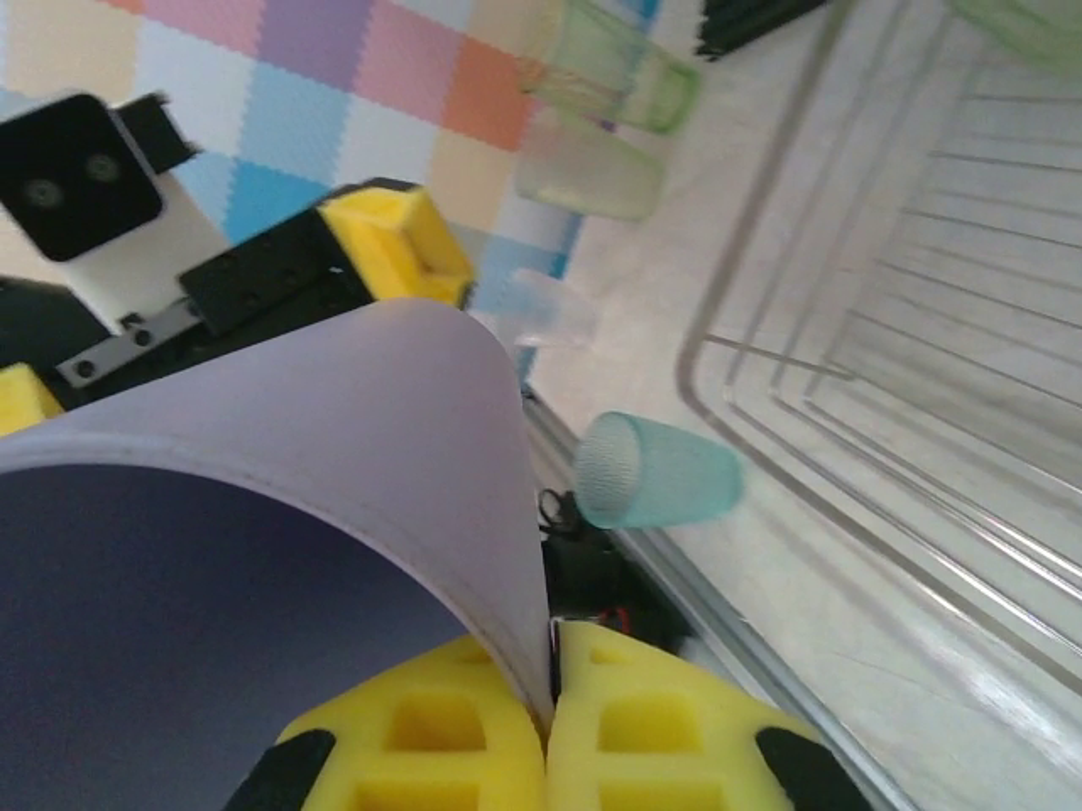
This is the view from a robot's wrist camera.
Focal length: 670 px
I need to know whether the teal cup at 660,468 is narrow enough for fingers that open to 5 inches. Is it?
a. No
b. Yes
b. Yes
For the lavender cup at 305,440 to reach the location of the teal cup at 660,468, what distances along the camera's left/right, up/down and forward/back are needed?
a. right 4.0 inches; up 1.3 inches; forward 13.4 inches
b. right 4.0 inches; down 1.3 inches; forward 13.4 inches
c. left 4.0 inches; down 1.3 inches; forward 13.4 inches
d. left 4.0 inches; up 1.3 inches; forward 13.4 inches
b. right 4.0 inches; down 1.3 inches; forward 13.4 inches
